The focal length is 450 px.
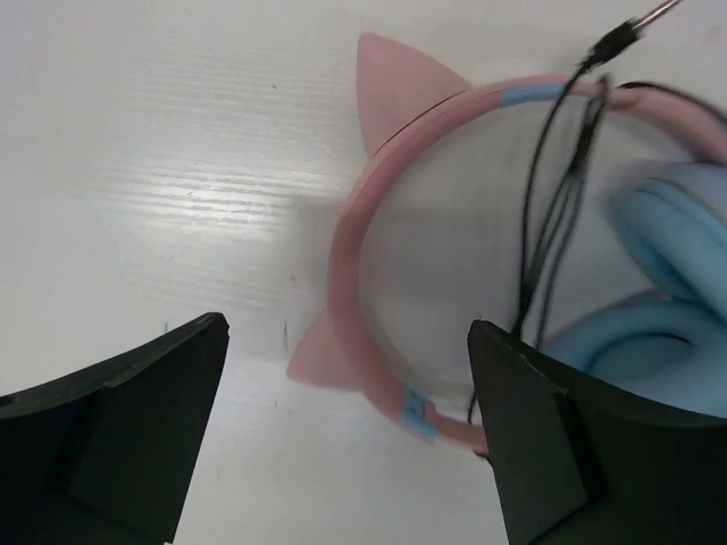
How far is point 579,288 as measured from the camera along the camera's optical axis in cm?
23.7

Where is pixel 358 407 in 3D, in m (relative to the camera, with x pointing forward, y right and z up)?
(0.251, -0.003, -0.073)

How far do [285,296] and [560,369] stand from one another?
0.16 m

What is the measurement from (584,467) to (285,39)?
8.44 inches

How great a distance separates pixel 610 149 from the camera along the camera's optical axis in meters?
0.22

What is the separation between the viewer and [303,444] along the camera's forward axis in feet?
0.84

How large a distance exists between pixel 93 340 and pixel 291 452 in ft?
0.41

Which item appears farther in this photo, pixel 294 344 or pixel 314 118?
pixel 294 344

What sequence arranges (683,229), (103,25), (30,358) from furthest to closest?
(30,358) > (103,25) > (683,229)

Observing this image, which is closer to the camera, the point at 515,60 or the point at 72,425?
the point at 72,425

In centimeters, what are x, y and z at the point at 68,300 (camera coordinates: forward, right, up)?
(23.8, -15.9, -1.3)

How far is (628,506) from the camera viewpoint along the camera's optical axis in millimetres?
62

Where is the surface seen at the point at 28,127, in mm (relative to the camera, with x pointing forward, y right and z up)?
(220, -167, 74)

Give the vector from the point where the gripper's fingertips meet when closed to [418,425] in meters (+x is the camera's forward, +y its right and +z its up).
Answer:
(0.073, 0.034, -0.058)

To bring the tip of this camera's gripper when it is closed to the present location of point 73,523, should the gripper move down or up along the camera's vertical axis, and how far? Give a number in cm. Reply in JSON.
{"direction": "down", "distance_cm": 2.6}

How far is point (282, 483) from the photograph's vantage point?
261mm

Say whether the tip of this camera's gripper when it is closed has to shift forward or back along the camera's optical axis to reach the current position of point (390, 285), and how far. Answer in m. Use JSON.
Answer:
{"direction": "forward", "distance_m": 0.087}

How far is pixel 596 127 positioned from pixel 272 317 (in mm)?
187

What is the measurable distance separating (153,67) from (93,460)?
19.9cm

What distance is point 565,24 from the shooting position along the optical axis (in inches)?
8.29

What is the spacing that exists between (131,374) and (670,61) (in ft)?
0.86

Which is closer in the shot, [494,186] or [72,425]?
[72,425]

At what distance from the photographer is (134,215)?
0.23m

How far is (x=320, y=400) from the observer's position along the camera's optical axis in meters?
0.25

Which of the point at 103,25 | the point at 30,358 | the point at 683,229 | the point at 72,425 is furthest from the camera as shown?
the point at 30,358

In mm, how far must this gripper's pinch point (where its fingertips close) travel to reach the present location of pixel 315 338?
97

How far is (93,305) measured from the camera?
238 millimetres
